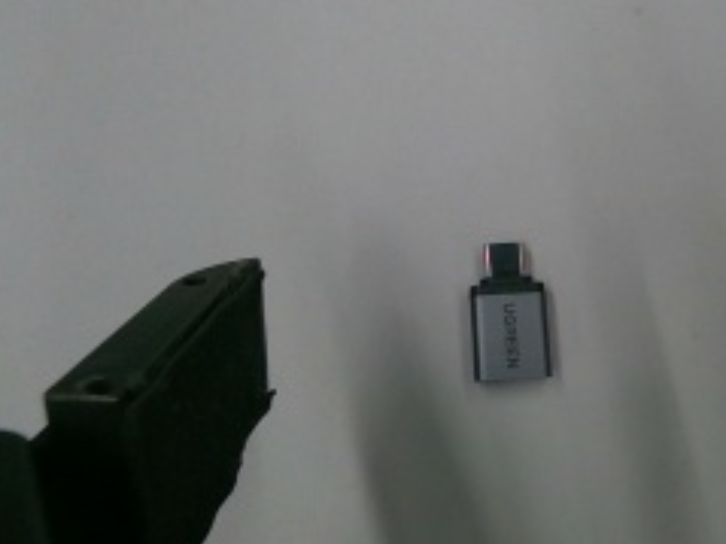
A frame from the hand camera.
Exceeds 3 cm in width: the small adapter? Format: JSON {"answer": false}
